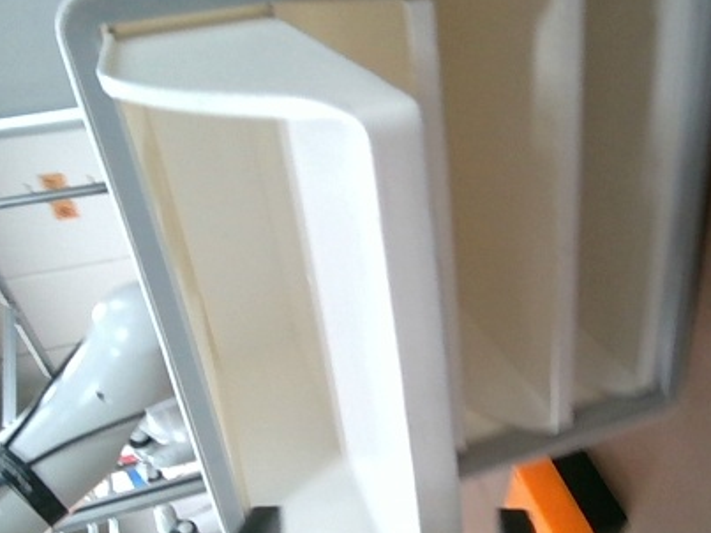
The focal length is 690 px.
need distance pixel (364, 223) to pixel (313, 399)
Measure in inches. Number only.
10.4
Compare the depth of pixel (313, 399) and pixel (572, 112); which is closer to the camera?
pixel (572, 112)
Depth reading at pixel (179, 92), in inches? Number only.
6.5
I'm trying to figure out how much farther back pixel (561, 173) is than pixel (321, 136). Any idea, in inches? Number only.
2.7
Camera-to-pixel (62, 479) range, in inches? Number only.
22.4
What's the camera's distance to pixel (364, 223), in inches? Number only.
5.8
